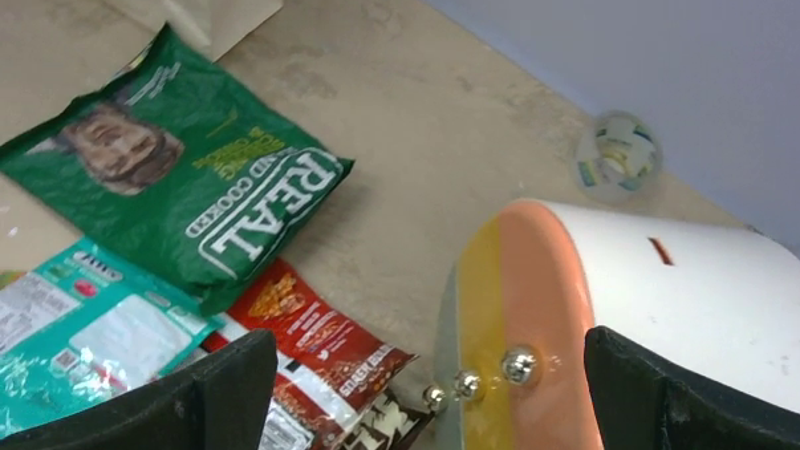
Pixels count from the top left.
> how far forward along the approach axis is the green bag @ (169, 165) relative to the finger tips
Approx. 0.277 meters
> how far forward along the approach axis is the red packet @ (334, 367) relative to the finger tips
Approx. 0.117 meters
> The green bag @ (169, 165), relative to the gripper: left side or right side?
Left
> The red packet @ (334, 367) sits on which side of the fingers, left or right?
Left
